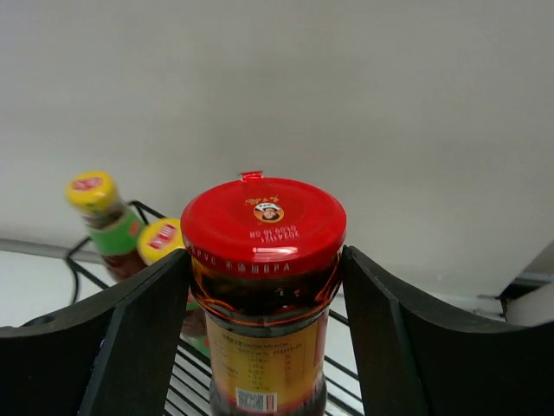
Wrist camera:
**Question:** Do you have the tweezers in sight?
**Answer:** no

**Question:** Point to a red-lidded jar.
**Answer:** (261, 261)

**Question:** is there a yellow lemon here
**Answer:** no

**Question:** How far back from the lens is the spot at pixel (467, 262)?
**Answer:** Roughly 18.9 in.

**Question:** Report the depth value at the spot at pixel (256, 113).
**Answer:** I'd estimate 13.7 in.

